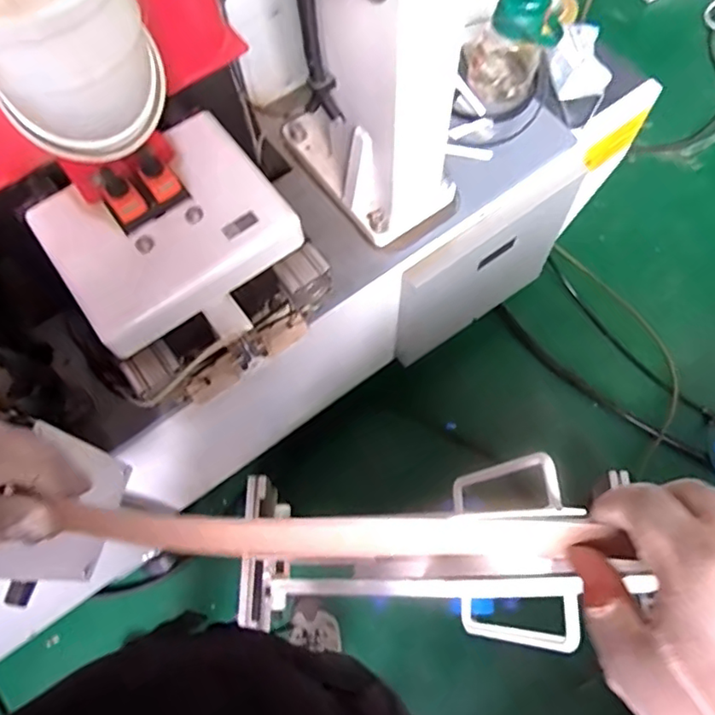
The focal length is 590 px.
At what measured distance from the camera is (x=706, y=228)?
1702mm

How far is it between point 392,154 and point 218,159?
273 millimetres

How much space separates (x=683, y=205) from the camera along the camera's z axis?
1.725 metres

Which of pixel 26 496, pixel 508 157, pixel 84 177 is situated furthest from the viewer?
pixel 508 157

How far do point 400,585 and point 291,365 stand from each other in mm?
413

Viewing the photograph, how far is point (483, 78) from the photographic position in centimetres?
107.8

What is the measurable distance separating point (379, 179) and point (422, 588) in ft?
2.074

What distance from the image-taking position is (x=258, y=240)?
706mm

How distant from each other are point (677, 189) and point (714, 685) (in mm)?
1812

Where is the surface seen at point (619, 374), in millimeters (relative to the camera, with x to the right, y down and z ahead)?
(655, 44, 1481)

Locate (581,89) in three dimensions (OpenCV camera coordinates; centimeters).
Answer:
(41.8, -50.1, 110.4)

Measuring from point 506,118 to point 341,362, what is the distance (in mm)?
548

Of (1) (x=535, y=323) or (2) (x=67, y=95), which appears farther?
(1) (x=535, y=323)

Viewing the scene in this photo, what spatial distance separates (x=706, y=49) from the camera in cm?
193.1

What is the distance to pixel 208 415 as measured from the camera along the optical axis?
1.012 meters

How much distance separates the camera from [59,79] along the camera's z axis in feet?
1.185

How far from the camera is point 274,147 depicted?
1029 mm

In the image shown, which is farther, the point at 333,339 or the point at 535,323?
the point at 535,323

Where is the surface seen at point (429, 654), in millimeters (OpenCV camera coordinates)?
(156, 644, 1280)

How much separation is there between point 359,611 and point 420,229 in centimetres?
88.0

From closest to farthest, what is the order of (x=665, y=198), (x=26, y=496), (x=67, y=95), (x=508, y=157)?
(x=26, y=496) → (x=67, y=95) → (x=508, y=157) → (x=665, y=198)

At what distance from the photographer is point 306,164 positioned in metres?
1.047
